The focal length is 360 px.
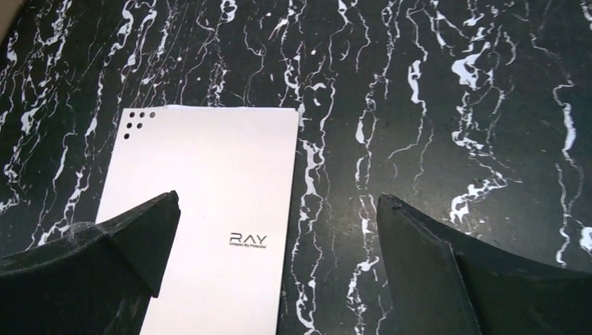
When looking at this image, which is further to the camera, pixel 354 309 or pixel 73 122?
pixel 73 122

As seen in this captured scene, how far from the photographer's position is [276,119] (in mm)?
419

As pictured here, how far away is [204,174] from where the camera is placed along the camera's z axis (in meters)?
0.42

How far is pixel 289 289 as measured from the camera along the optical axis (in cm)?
36.5

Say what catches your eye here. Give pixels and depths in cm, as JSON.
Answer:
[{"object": "folder", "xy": [208, 206], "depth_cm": 40.8}]

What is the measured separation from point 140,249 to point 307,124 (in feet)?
1.02

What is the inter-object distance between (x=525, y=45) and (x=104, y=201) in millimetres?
521

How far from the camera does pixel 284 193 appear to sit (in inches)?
15.38

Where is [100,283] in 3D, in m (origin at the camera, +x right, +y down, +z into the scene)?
(-0.049, 0.029, 0.088)

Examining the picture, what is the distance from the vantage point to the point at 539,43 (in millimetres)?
368

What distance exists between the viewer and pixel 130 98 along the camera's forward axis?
19.15 inches

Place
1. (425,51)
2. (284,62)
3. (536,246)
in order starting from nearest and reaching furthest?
(536,246), (425,51), (284,62)

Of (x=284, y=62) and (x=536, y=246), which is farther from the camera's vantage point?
(x=284, y=62)

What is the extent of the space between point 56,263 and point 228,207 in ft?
1.08

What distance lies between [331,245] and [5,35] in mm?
639

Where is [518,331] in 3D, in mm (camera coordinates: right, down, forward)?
(37, 28, 60)

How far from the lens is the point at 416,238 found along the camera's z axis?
4.02 inches

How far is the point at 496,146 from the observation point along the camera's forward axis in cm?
35.2
